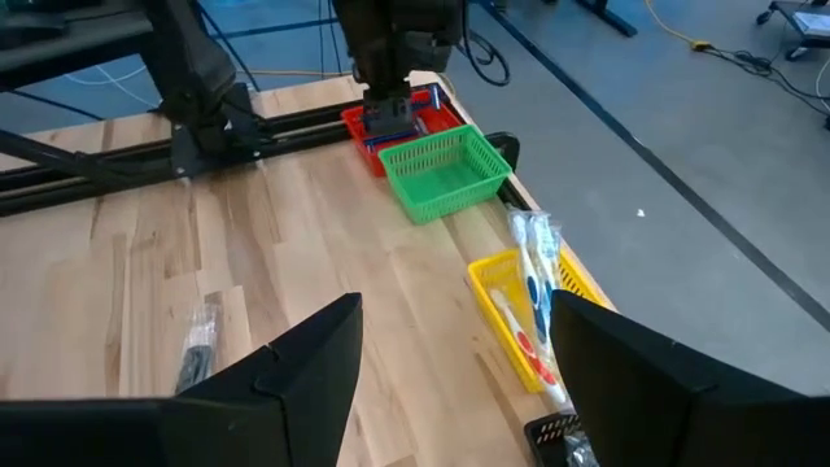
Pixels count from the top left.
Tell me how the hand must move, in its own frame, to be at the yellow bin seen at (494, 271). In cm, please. Right 7.1 cm; down 15.4 cm; forward 34.0 cm
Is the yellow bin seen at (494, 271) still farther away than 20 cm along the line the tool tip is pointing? Yes
